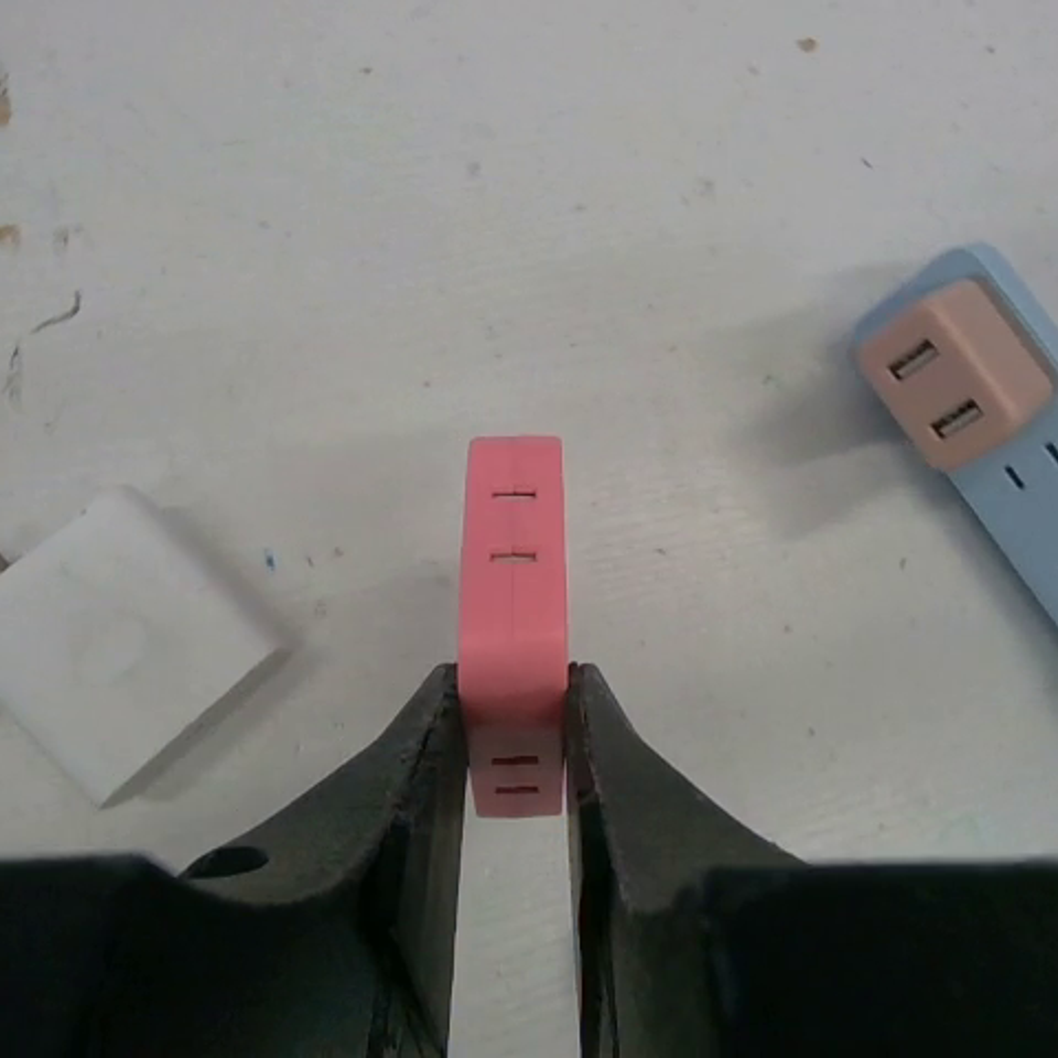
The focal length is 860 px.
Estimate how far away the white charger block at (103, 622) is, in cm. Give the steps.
True span ≈ 5.6 cm
Endpoints: (34, 547), (199, 728)
Apparent span = √((199 − 34)² + (728 − 547)²) = 245 px
Distance = focal length × true span ÷ apparent span = 860 × 5.6 ÷ 245 = 19.7 cm
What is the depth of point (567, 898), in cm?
23.1
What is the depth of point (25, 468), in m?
0.227
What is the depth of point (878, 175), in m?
0.290
